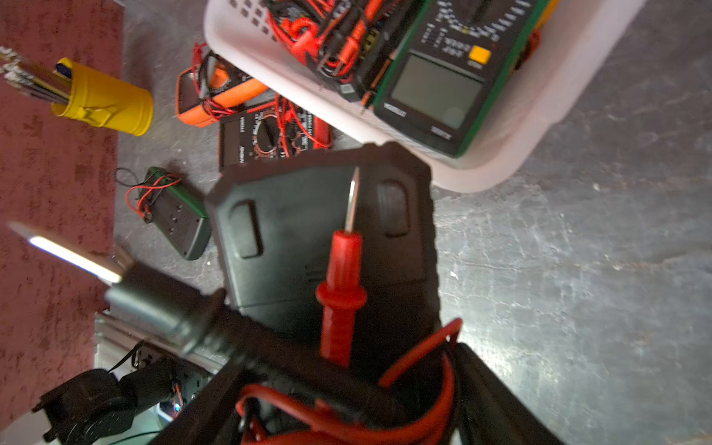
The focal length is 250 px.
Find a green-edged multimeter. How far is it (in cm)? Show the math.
Pixel: (448, 73)
Edge pixels: (410, 30), (504, 82)
Apparent size = sqrt((504 - 410)^2 + (82 - 30)^2) = 107 px
Physical size ≈ 8.2 cm
Distance from the camera = focal length * physical size / apparent size = 250 * 8.2 / 107 = 19.2 cm
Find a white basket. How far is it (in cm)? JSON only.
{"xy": [587, 25], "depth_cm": 13.7}
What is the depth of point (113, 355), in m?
0.559
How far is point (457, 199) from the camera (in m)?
0.261
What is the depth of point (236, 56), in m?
0.254
